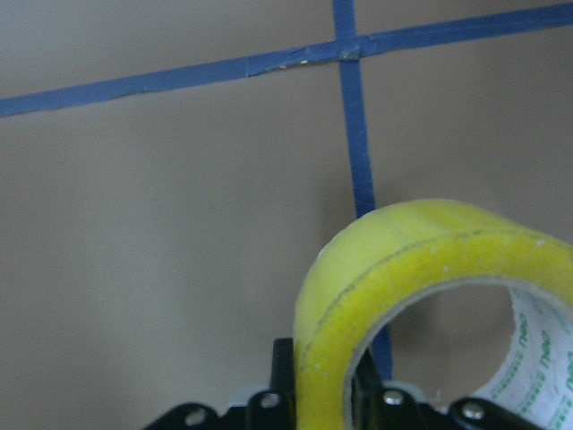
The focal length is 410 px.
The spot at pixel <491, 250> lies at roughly 11.6 cm from the camera.
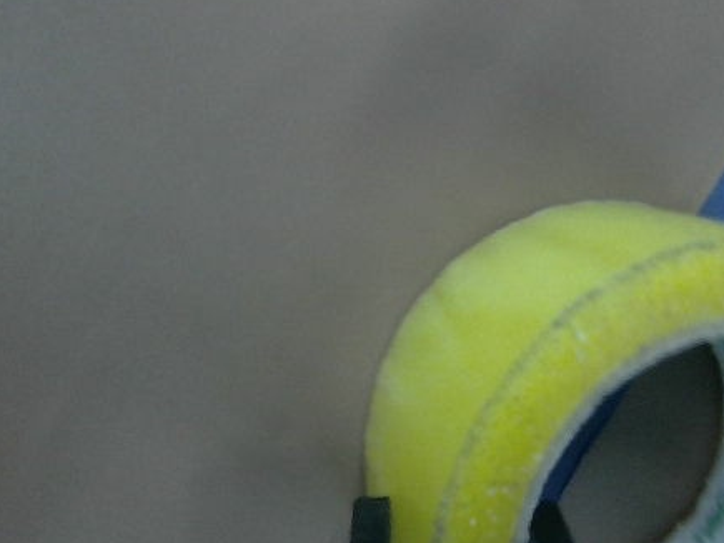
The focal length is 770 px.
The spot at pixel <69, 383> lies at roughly 16.4 cm from the camera.
